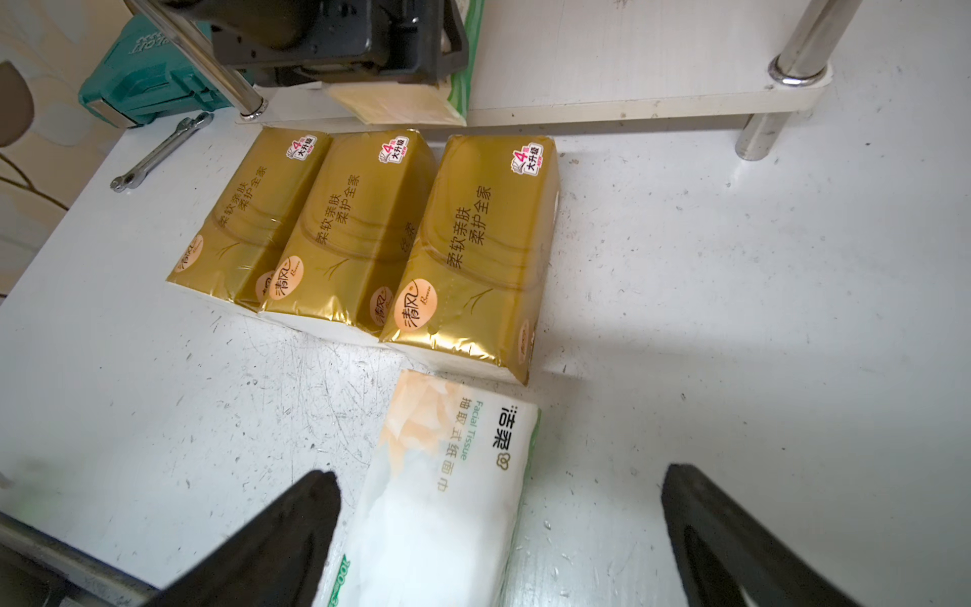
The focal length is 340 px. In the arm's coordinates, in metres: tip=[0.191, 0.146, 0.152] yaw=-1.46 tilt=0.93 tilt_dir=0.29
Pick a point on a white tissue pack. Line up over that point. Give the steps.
White tissue pack: pixel (433, 523)
Spot straight below the gripper: (545, 480)
Error right in the picture: about -0.056 m
Error up in the picture: about -0.019 m
Picture right, in the arm's axes = (cos(yaw), sin(yaw)) = (cos(-1.46), sin(-1.46)) = (0.111, -0.994)
Picture up, in the arm's axes = (-sin(yaw), cos(yaw)) = (0.994, 0.111)
Move = error right * picture right + error up * picture up = -0.056 * (0.111, -0.994) + (-0.019) * (0.994, 0.111) = (-0.025, 0.054) m
Goal = tip + move = (0.191, 0.146) + (-0.025, 0.054) = (0.166, 0.200) m
Distance to move = sqrt((-0.025)^2 + 0.054^2) = 0.060 m
Lined up to begin with (within 0.02 m)? 0.060 >= 0.02, so no
